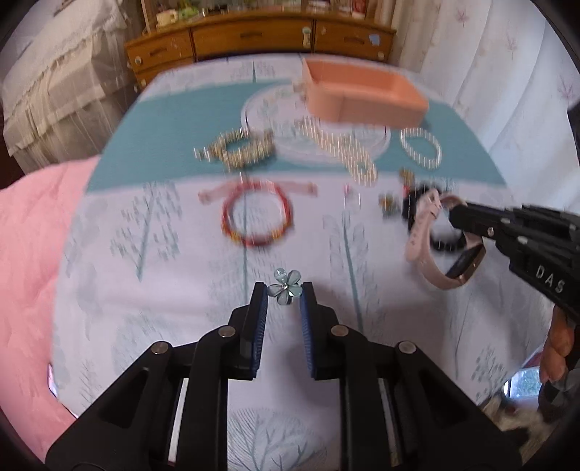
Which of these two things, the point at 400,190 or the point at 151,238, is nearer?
the point at 151,238

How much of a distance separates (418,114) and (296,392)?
34.4 cm

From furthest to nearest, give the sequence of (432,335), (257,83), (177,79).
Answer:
(177,79) > (257,83) > (432,335)

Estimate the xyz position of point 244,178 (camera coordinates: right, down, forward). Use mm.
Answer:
(-41, -50, 219)

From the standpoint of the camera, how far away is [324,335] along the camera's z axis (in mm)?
75

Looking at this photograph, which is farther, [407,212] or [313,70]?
[313,70]

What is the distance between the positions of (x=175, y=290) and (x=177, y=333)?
37 millimetres

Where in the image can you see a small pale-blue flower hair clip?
(286, 286)

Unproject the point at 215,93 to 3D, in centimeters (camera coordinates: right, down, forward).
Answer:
(-11.4, -22.4, 31.1)

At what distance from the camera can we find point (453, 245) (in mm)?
172

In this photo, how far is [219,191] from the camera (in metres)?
0.212

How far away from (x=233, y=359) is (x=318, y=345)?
31 mm

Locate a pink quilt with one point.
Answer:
(28,272)

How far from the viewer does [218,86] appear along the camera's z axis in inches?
12.75

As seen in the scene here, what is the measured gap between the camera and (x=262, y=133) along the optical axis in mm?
254

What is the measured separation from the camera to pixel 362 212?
202mm

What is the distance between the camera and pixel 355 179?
0.219m

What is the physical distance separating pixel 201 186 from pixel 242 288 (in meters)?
0.114

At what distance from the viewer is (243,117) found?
0.893ft
